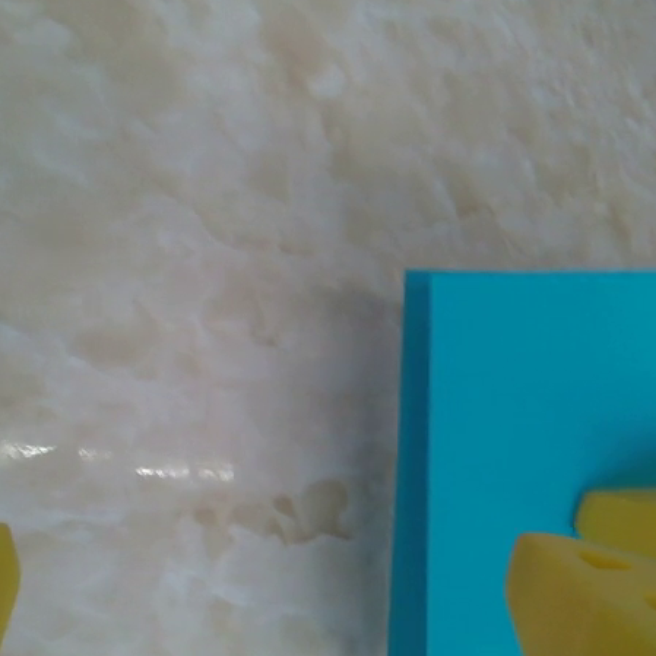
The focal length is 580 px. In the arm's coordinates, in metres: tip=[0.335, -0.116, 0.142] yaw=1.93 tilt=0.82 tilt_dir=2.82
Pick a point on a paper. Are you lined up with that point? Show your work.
Paper: pixel (547, 459)
Spot straight below the gripper: (57, 487)
Error right in the image ≈ 0.122 m
Error up in the image ≈ 0.011 m
Image right, in the arm's axes = (cos(yaw), sin(yaw)) = (cos(1.93), sin(1.93)) = (-0.352, 0.936)
Image up, in the arm's axes = (-sin(yaw), cos(yaw)) = (-0.936, -0.352)
Move = error right × image right + error up × image up = 0.122 × (-0.352, 0.936) + 0.011 × (-0.936, -0.352) = (-0.053, 0.110) m
Goal = tip + move = (0.335, -0.116) + (-0.053, 0.110) = (0.282, -0.006) m
Distance to move = √((-0.053)² + 0.110²) = 0.122 m
Lined up (within 0.02 m)? 0.122 ≥ 0.02, so no
